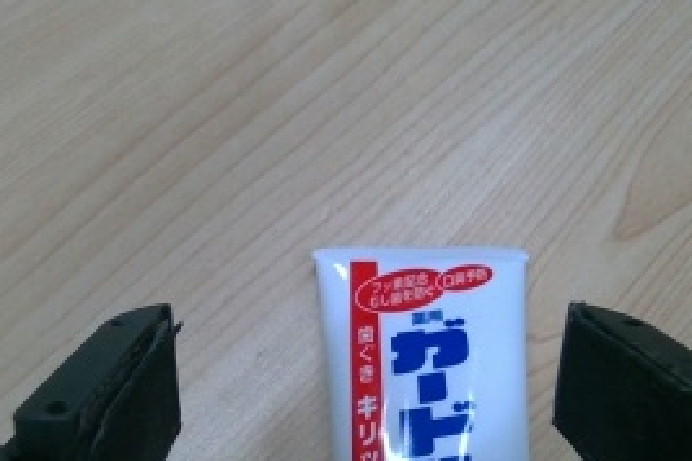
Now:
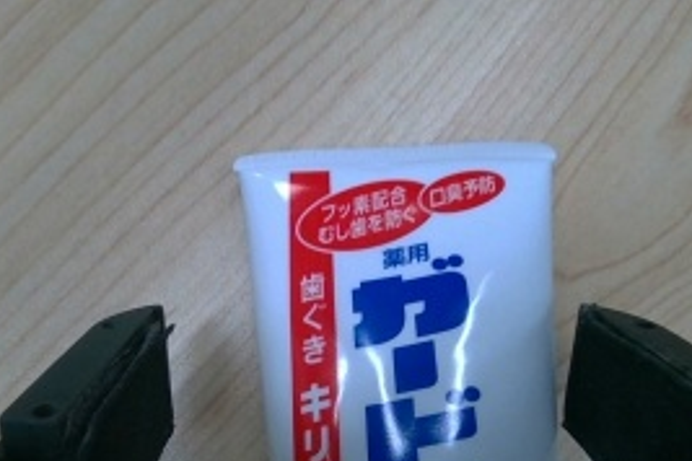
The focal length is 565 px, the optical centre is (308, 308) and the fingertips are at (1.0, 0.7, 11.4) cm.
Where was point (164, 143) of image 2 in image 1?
[261, 238]
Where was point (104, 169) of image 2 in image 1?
[220, 253]
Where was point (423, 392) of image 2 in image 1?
[437, 404]
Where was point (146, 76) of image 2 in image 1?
[251, 193]
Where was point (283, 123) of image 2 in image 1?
[344, 228]
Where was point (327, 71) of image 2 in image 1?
[375, 195]
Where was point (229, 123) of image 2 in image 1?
[306, 226]
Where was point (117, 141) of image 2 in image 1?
[229, 235]
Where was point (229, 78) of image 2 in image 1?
[307, 197]
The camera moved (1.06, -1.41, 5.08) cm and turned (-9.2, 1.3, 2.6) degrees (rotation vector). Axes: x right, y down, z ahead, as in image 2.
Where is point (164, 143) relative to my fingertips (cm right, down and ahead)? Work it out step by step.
In image 1: (261, 238)
Lens distortion: small
Without the rotation = (261, 238) rotated by (9.2, -1.3, -2.6) degrees = (241, 146)
Disparity in x = 241 − 164 = 77 px
Pixels from centre = 241 − 308 = -67 px
Depth = (focal length × move right − pixels from centre × move ahead) / disparity = (565 × 1.06 − (-67) × 5.08) / 77 = (598.9 − (-340.36)) / 77 = 939.26 / 77 = 12.2 cm
Right of the camera = (x − centre x) × depth / focal length = (164 − 308) × 12.2 / 565 = -3.1 cm
Down from the camera = (y − centre y) × depth / focal length = (143 − 308) × 12.2 / 565 = -3.6 cm
From the fingertips = (right, down, depth) − fingertips = (-3.1, -3.6, 12.2) − (1.0, 0.7, 11.4) = (-4.1, -4.3, 0.8) cm
Between the fingers? no
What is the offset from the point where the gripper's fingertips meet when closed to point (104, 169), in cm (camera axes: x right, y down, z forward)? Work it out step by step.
In image 1: (220, 253)
Lens distortion: small
Without the rotation = (220, 253) rotated by (9.2, -1.3, -2.6) degrees = (199, 163)
Disparity in x = 199 − 104 = 95 px
Pixels from centre = 199 − 308 = -109 px
Depth = (focal length × move right − pixels from centre × move ahead) / disparity = (565 × 1.06 − (-109) × 5.08) / 95 = (598.9 − (-553.72)) / 95 = 1152.62 / 95 = 12.1 cm
Right of the camera = (x − centre x) × depth / focal length = (104 − 308) × 12.1 / 565 = -4.4 cm
Down from the camera = (y − centre y) × depth / focal length = (169 − 308) × 12.1 / 565 = -3.0 cm
From the fingertips = (right, down, depth) − fingertips = (-4.4, -3.0, 12.1) − (1.0, 0.7, 11.4) = (-5.4, -3.7, 0.7) cm
Between the fingers? no
